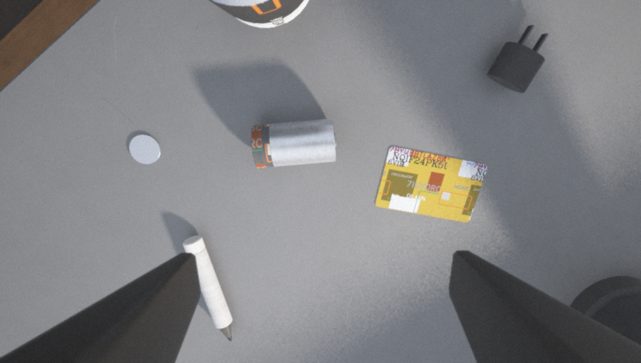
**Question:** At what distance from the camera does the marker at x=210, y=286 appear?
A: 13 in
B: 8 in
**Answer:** A

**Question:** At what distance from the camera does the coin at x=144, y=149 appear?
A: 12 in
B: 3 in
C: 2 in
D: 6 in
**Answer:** A

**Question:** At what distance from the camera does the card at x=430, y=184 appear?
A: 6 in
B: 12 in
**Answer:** B

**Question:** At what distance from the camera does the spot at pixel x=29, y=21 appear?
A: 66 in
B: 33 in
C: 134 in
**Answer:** B

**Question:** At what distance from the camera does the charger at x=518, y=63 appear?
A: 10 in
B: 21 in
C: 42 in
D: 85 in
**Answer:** A

